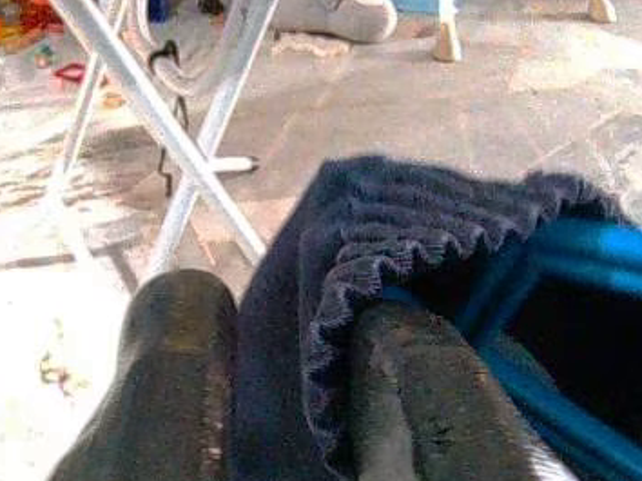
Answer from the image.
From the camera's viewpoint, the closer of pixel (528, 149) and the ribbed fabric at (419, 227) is the ribbed fabric at (419, 227).
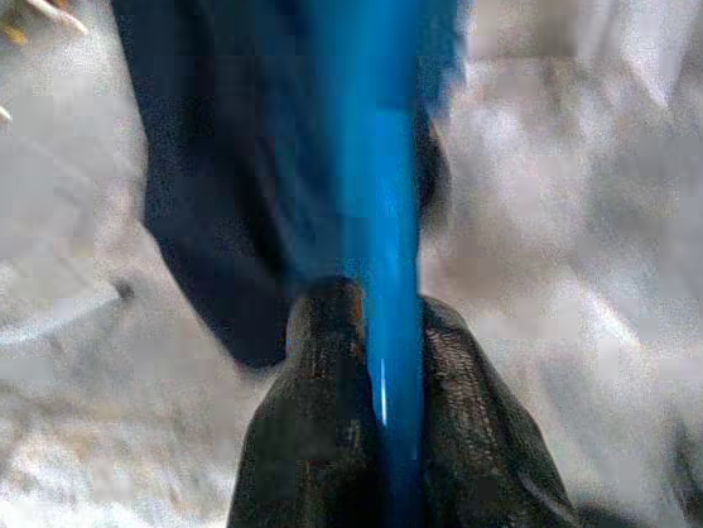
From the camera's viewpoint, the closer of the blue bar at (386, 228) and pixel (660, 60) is the blue bar at (386, 228).
